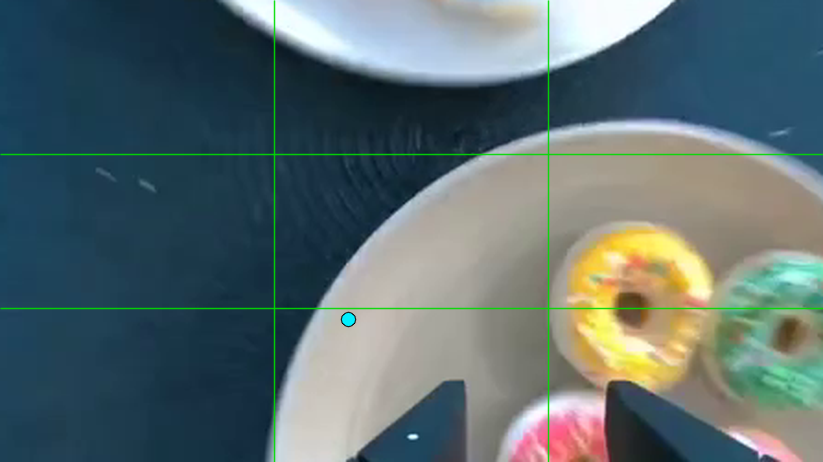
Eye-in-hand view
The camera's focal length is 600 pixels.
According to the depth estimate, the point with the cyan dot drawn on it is 176 millimetres from the camera.
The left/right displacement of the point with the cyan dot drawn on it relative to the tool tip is 52 millimetres to the left.
